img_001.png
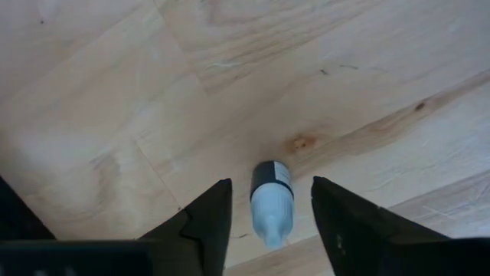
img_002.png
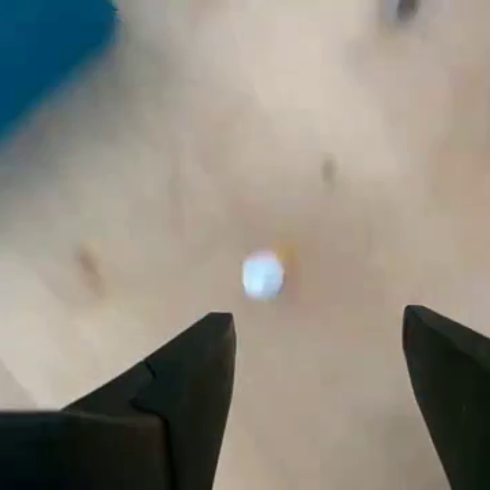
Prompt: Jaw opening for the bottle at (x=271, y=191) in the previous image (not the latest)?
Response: A gripper closing on the bottle at (x=271, y=191) in the previous image (not the latest) needs an opening of about 0.017 meters.

